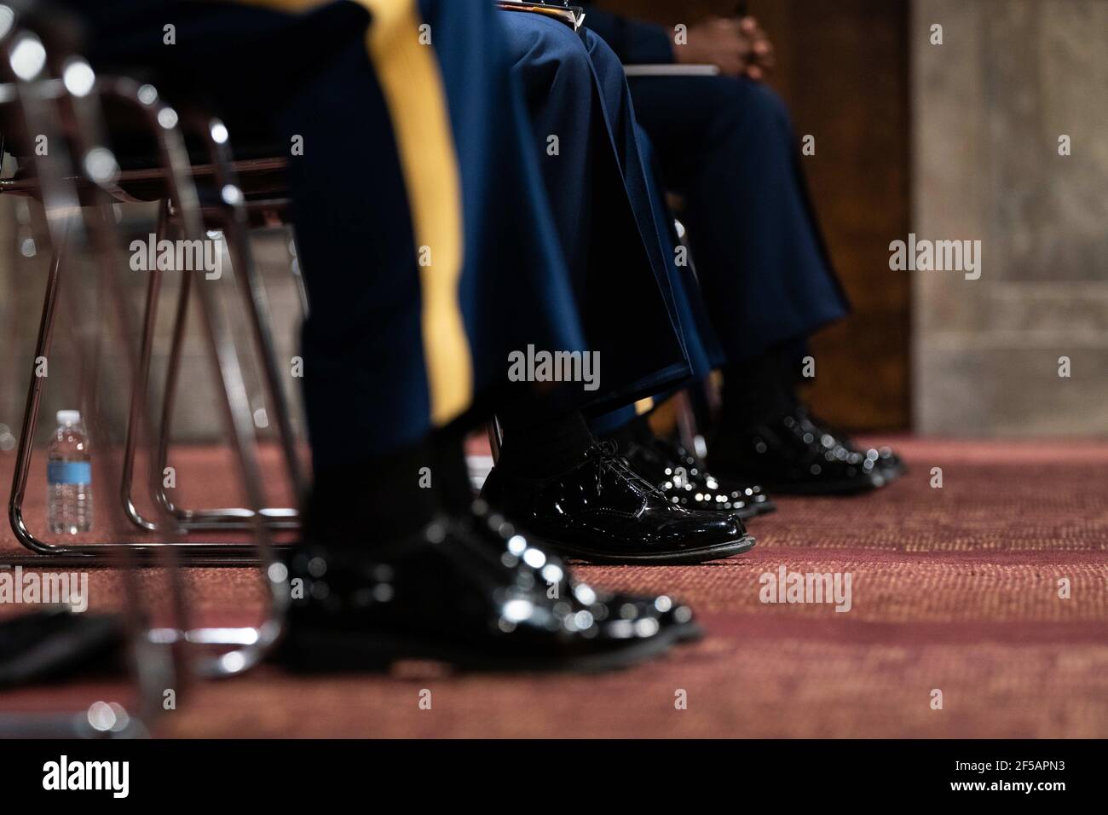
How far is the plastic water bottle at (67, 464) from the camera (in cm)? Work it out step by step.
Edge pixels: (68, 409), (71, 535)
Real size: about 18.3 cm
Apparent size = sqrt((71 - 68)^2 + (535 - 409)^2) = 126 px
Focal length: about 4840 px
Depth = focal length * real size / apparent size = 4840 * 18.3 / 126 = 703.0 cm
